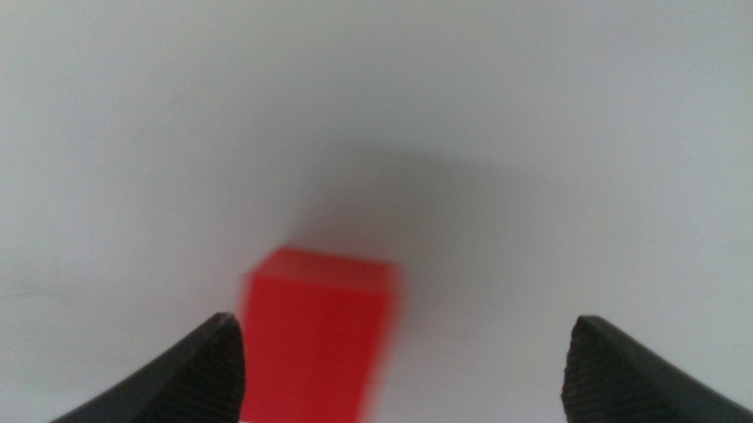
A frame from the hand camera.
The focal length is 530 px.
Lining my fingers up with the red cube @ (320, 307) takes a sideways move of 2.5 cm to the left.
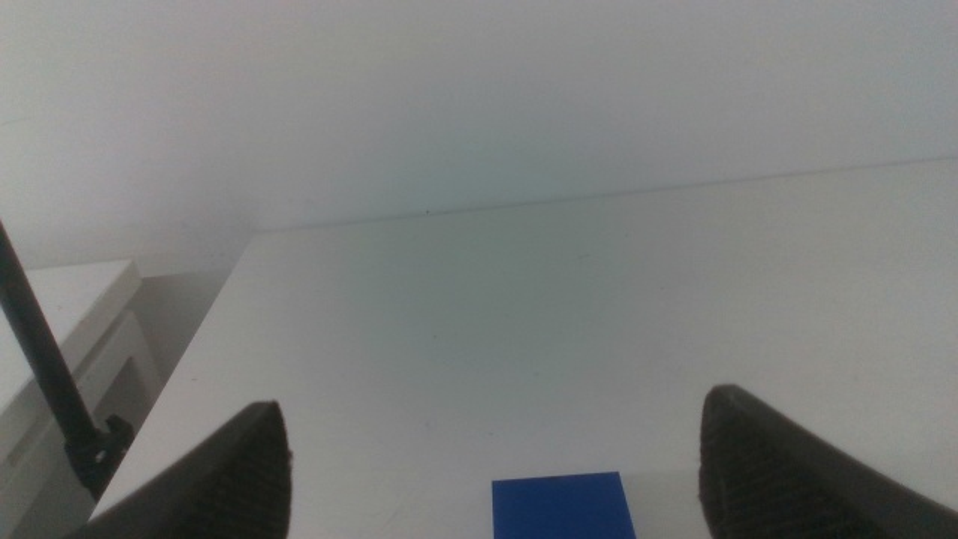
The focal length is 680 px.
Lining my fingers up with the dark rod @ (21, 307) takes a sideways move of 29.4 cm to the left.
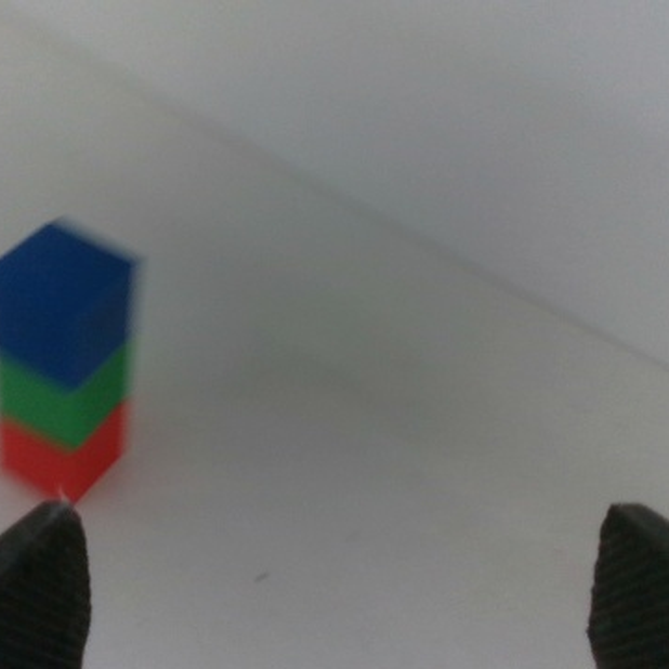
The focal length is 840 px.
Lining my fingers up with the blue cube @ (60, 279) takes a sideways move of 11.6 cm to the left.
